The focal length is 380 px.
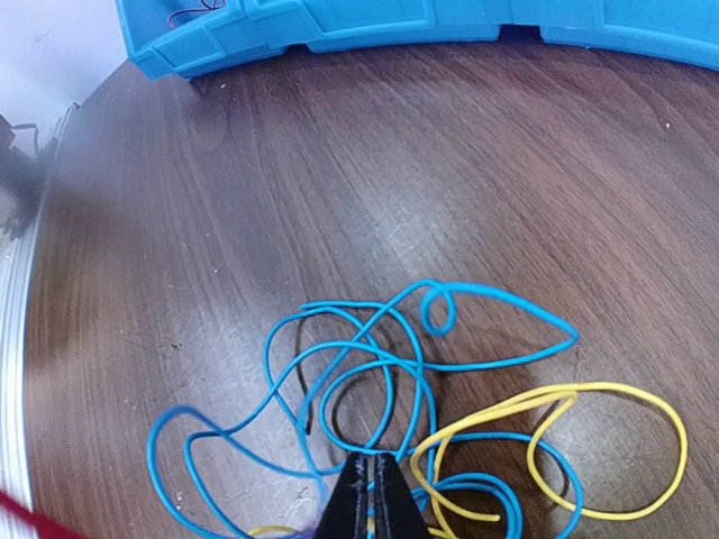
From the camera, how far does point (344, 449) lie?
0.406ft

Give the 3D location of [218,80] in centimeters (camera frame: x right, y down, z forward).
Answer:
(-12.1, -15.5, 27.5)

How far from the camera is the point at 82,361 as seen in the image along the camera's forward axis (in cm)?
19.9

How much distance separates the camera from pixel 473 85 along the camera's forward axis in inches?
6.75

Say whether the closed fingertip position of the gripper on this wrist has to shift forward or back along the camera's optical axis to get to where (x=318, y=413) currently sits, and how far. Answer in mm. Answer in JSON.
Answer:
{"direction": "forward", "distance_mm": 41}

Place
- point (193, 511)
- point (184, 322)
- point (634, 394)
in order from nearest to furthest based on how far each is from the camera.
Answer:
point (634, 394) → point (193, 511) → point (184, 322)

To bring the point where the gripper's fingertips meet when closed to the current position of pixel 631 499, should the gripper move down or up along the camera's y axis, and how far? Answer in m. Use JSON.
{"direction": "down", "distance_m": 0.017}

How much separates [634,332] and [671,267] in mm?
29

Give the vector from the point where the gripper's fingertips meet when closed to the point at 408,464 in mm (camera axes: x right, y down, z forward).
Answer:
(13, 10, 21)

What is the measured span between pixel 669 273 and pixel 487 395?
79 millimetres

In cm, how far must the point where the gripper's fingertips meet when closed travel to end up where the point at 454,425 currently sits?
3.2

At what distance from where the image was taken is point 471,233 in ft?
0.461

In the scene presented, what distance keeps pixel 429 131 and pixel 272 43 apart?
13.0cm

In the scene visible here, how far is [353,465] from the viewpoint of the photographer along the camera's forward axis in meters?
0.082

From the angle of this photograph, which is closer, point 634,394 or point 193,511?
point 634,394

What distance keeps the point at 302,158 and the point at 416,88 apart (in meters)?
0.071

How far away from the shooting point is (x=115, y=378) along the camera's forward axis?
18.1cm

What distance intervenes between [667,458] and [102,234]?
0.353 m

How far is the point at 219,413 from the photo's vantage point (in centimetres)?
14.7

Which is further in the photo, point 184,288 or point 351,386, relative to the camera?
point 184,288

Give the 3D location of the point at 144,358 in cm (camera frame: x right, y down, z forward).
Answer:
(-11.8, 4.9, 17.7)

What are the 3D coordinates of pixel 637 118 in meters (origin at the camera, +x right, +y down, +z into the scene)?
(0.122, -0.067, 0.131)

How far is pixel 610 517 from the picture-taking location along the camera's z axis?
83 millimetres

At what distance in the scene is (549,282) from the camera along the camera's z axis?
4.79 inches

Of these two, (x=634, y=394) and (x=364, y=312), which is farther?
(x=364, y=312)

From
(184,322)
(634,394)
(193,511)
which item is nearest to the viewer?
(634,394)

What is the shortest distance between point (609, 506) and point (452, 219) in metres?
0.118
